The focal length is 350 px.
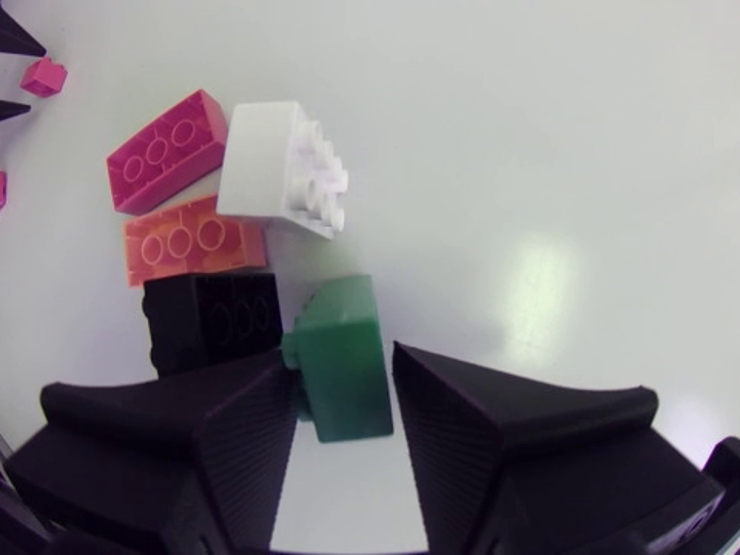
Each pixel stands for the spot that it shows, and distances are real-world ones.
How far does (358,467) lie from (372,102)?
164mm

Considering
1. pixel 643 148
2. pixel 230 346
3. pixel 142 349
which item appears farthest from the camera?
pixel 142 349

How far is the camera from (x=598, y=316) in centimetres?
13.2

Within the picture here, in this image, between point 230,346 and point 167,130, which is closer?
point 230,346

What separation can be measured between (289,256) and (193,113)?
0.262 feet

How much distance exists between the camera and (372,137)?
0.141 meters

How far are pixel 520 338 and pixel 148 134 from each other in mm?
191

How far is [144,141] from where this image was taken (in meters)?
0.133

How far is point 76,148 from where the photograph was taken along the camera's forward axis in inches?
6.29

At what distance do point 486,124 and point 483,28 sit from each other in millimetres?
56

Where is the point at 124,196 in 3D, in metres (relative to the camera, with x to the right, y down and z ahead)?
(-0.117, -0.037, 0.134)

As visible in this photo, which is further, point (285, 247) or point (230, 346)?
point (285, 247)

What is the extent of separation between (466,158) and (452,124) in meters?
0.016

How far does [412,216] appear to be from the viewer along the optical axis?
5.51 inches

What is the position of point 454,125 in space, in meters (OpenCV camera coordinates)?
(0.036, -0.064, 0.137)

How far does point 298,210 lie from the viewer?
0.090 meters

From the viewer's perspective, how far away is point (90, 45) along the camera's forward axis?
16.0cm

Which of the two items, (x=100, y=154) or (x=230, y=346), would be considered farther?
(x=100, y=154)

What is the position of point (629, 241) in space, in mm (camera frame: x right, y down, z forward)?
(121, -15, 130)

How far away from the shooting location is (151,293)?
86mm

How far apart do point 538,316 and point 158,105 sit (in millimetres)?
219

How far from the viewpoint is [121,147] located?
0.130 m

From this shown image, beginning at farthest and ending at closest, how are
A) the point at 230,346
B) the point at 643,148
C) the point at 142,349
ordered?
1. the point at 142,349
2. the point at 643,148
3. the point at 230,346
